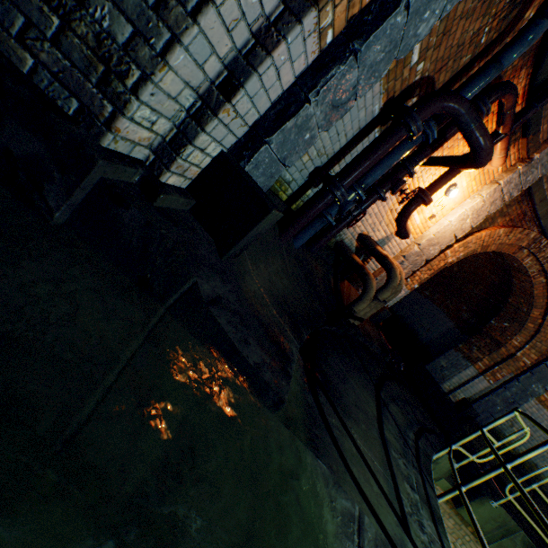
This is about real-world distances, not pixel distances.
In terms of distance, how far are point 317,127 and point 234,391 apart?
200cm

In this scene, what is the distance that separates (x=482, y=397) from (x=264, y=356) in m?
9.48

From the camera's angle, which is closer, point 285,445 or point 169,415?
point 169,415

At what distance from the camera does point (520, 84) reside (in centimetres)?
456

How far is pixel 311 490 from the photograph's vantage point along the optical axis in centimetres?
150

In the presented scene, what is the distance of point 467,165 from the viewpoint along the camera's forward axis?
3592mm

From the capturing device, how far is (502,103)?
416 cm

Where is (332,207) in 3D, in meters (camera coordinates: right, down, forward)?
(0.79, -0.89, 3.90)

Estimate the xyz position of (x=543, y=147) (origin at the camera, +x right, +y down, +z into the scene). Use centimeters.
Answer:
(526, -246, 570)

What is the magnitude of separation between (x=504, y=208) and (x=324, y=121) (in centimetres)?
652

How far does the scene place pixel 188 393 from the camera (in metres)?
1.29

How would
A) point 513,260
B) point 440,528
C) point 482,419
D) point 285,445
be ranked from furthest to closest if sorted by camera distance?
point 482,419
point 513,260
point 440,528
point 285,445

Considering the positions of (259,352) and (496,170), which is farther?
(496,170)

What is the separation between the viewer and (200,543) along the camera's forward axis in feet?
3.17

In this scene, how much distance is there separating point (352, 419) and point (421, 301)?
38.3 ft

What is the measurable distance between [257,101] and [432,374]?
391 inches

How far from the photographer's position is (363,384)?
3.56 metres

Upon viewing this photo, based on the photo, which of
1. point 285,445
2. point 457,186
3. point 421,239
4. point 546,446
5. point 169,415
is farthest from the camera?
point 421,239

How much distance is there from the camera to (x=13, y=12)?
1085 mm

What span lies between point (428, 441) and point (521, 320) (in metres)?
6.17

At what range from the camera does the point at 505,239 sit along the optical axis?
273 inches

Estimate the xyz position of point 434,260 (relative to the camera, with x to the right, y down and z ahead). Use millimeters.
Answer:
(3805, -305, 6900)

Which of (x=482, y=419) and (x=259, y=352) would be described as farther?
(x=482, y=419)
